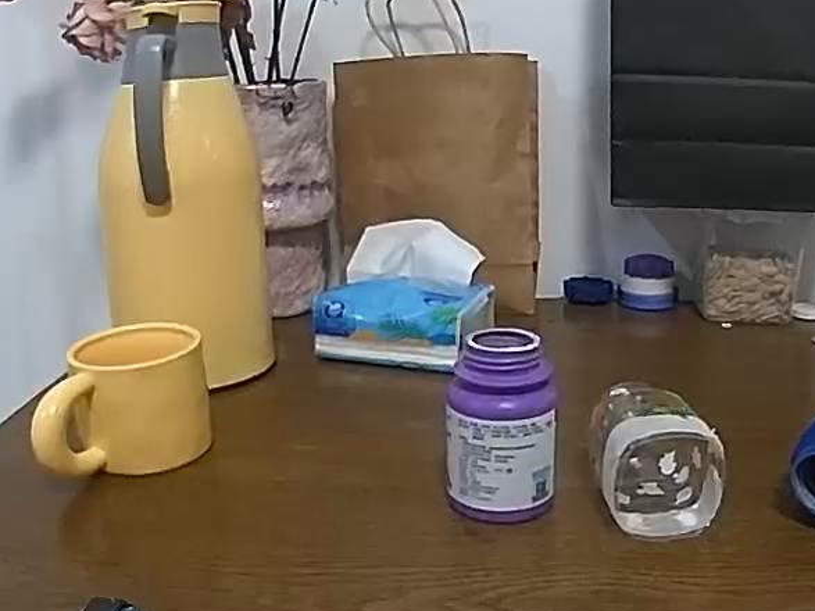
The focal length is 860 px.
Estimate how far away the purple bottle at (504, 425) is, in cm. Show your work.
Actual size ≈ 6.1 cm
Opposite edges: (444, 425), (557, 425)
Size in the image = 557 - 444 = 113 px
Distance from the camera = focal length × actual size / size in the image = 860 × 6.1 / 113 = 46.4 cm
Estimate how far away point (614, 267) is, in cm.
93.7
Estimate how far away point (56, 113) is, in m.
0.882
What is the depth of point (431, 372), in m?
0.699
